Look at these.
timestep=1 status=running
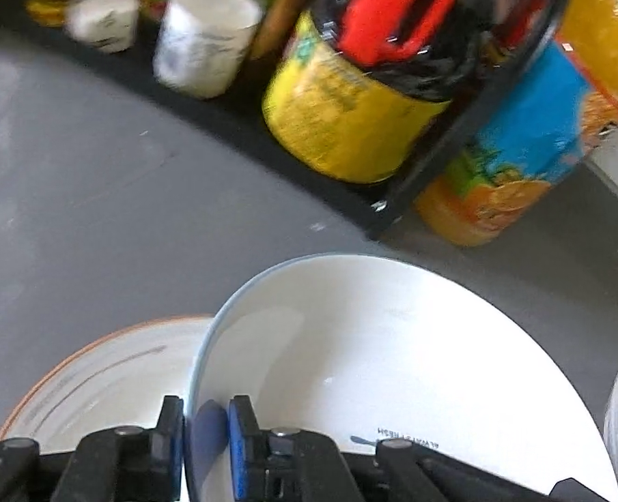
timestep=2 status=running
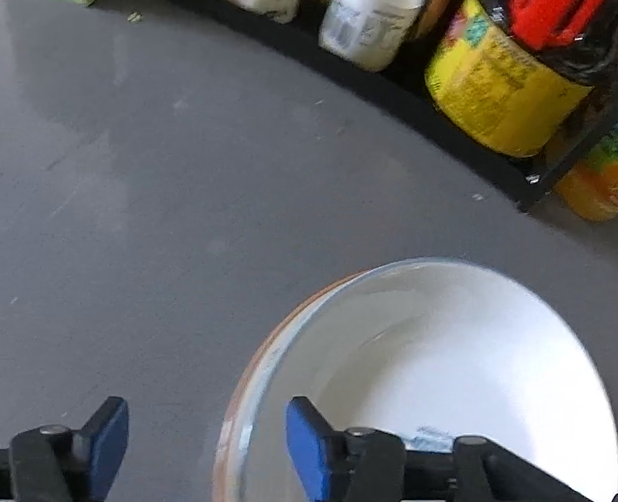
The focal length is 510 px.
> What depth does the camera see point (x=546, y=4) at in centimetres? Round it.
about 24 centimetres
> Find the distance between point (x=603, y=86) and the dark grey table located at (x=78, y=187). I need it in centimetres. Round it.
about 32 centimetres
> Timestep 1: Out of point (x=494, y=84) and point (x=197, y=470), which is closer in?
point (x=197, y=470)
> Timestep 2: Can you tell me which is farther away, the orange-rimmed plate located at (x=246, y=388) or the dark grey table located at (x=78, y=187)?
the dark grey table
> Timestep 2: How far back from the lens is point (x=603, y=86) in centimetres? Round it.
about 27 centimetres
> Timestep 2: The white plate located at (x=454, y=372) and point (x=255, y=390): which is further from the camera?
the white plate located at (x=454, y=372)
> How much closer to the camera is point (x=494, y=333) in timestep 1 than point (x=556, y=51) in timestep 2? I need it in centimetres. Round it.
4 centimetres
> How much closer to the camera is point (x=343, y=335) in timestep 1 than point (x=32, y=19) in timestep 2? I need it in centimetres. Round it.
9 centimetres
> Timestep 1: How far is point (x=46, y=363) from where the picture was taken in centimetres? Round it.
about 22 centimetres
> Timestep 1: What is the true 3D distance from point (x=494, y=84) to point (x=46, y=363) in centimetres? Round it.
about 25 centimetres
